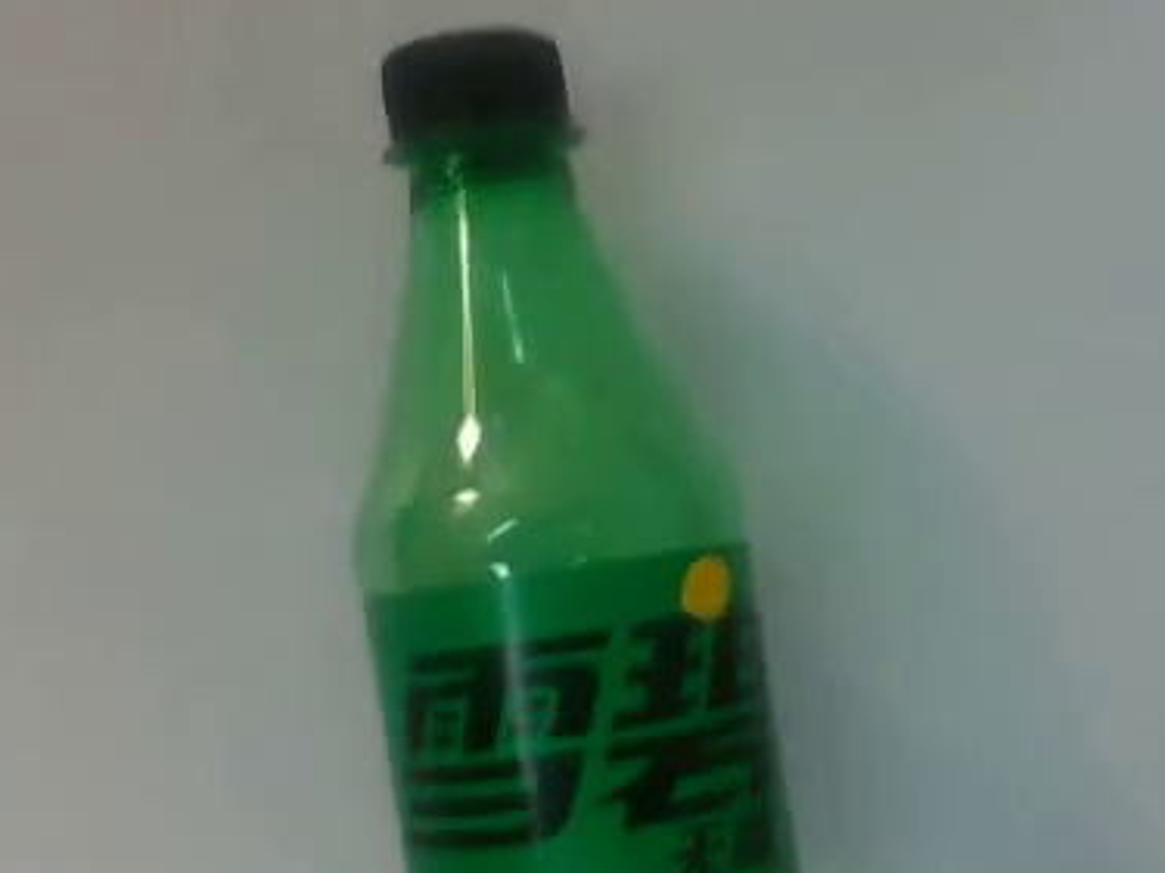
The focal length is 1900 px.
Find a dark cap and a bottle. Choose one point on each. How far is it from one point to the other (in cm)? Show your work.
Dark cap: at (483, 76), depth ≈ 28.8 cm
Bottle: at (551, 557), depth ≈ 27.6 cm
Difference in the image plane ≈ 7.3 cm
Depth difference = 28.8 - 27.6 = 1.2 cm
Total distance = √(difference in the image plane² + depth difference²) = √(7.3² + 1.2²) = 7.4 cm
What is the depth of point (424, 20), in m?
0.330
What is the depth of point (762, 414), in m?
0.339
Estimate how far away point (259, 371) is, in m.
0.321
